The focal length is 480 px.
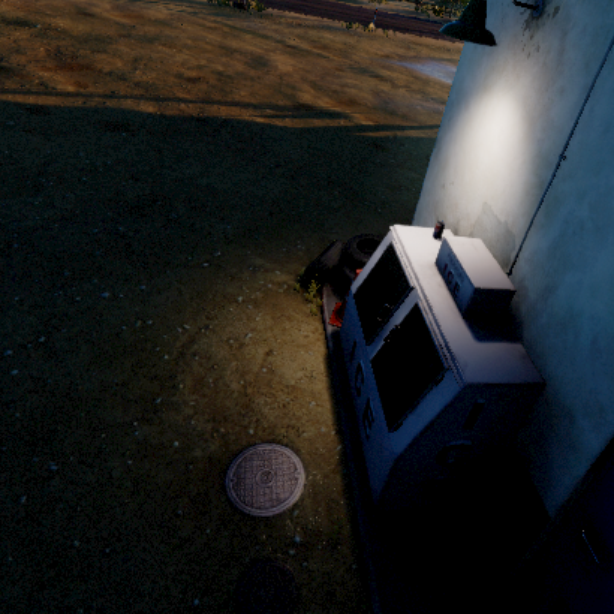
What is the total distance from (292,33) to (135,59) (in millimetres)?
8911

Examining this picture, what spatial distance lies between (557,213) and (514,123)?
39.1 inches

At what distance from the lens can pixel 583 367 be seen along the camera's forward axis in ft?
9.36

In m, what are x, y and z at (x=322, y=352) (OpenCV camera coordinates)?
(0.20, 0.49, 5.42)

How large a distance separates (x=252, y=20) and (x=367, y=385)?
21417 mm

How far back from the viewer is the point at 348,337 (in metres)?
5.08

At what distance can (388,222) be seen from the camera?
812 centimetres

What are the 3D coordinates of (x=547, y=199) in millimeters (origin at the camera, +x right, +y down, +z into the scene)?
(1718, -756, 3178)

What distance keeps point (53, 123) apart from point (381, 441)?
30.2ft

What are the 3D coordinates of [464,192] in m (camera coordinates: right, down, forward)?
(1.54, -1.11, 4.42)

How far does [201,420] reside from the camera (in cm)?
471

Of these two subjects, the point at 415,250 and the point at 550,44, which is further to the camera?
the point at 415,250

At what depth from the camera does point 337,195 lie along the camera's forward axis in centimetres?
874

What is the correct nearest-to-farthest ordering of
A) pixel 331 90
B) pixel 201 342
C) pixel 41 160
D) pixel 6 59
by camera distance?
pixel 201 342 < pixel 41 160 < pixel 6 59 < pixel 331 90

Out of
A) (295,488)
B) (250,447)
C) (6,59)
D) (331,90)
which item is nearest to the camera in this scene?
(295,488)

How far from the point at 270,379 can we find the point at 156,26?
56.0 ft

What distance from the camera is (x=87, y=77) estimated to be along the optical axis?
1207cm

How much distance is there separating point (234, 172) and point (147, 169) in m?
1.47

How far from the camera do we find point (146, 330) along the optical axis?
5566mm

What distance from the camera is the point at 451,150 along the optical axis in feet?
15.5

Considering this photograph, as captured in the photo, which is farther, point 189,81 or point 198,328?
point 189,81

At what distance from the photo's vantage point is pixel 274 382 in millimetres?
5076
